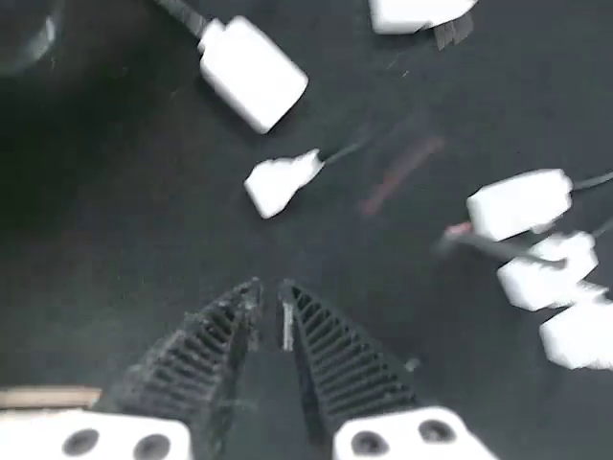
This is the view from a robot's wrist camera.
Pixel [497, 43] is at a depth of 26.4 centimetres.
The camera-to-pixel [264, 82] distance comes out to 23.1 centimetres.
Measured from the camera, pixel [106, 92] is 21.6 centimetres away.
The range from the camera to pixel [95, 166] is 21.8 centimetres.
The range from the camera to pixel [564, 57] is 27.6 centimetres.
